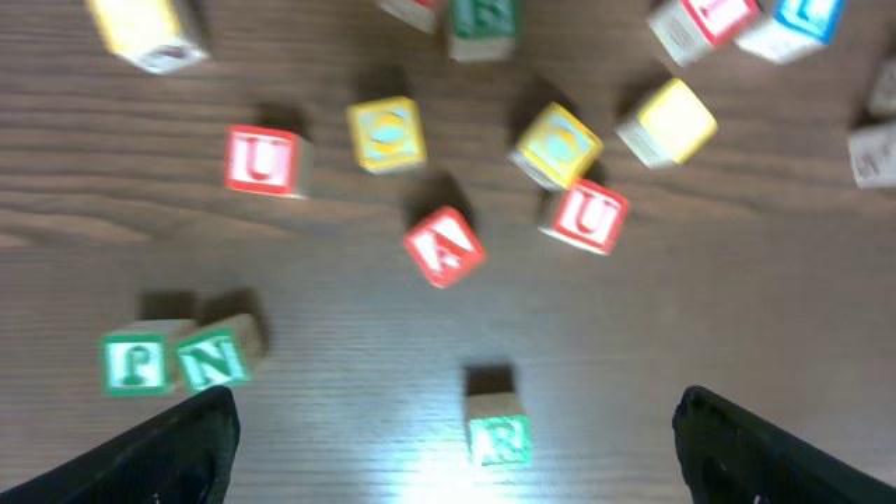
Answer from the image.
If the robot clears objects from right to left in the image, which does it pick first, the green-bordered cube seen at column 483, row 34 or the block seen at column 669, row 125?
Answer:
The block.
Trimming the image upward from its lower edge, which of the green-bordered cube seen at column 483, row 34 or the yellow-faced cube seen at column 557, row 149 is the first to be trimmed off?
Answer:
The yellow-faced cube.
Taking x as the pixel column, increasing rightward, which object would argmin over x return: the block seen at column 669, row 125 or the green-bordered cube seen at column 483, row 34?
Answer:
The green-bordered cube.
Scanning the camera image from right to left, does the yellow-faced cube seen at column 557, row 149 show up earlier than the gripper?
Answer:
Yes.
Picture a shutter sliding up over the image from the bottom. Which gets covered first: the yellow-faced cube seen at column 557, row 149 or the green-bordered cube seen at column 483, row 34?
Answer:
The yellow-faced cube.
